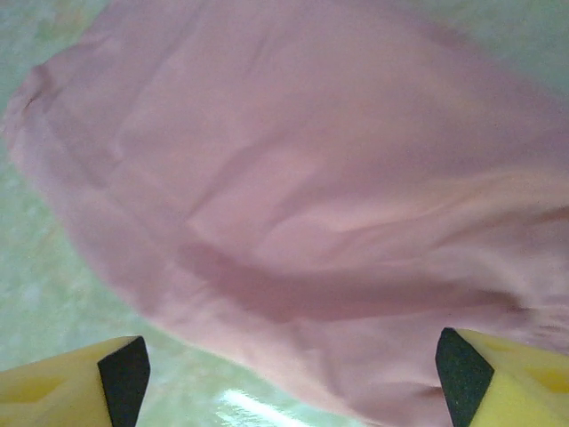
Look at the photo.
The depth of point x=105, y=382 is 7.6cm.
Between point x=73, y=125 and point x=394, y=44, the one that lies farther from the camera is point x=73, y=125.
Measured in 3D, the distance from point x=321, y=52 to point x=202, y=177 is 14.4cm.
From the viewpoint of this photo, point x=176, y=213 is 31.1cm away.
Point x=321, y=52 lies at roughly 27.9cm from the camera.
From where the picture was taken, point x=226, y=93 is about 30.9cm away.
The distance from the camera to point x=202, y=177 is 30.5cm.
